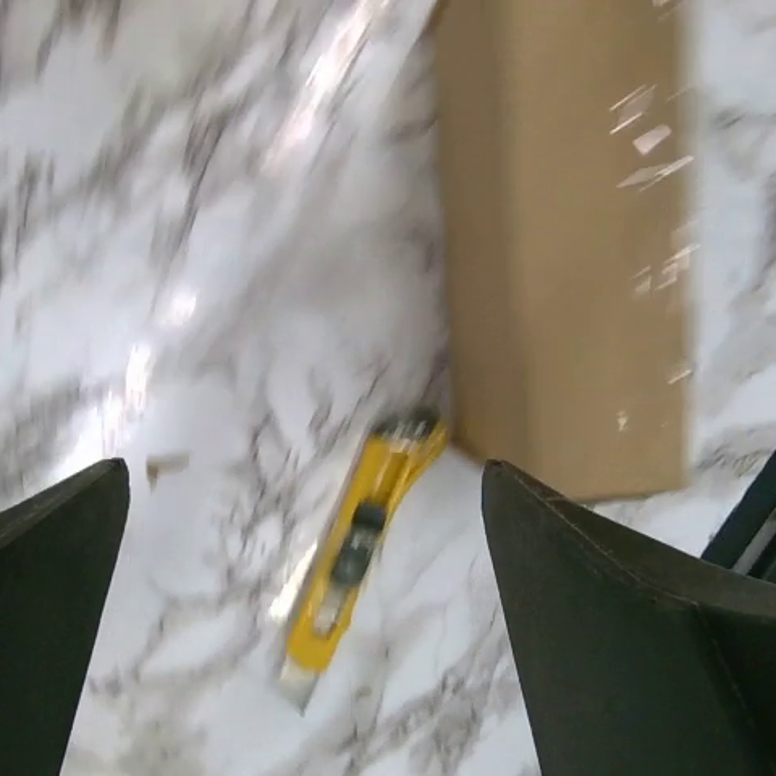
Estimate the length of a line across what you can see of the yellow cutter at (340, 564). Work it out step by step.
True size ≈ 14.4 cm
Edge pixels: (280, 681), (422, 409)
Size in the image = √((422 - 280)² + (681 - 409)²) = 307 px
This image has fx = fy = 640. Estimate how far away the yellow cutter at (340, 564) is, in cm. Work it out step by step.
Depth = focal length × true size / size in the image = 640 × 14.4 / 307 = 30.0 cm
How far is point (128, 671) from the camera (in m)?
0.285
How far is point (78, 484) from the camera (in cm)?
12.6
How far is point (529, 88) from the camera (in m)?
0.180
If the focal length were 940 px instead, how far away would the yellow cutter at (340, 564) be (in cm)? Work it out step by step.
Depth = focal length × true size / size in the image = 940 × 14.4 / 307 = 44.1 cm
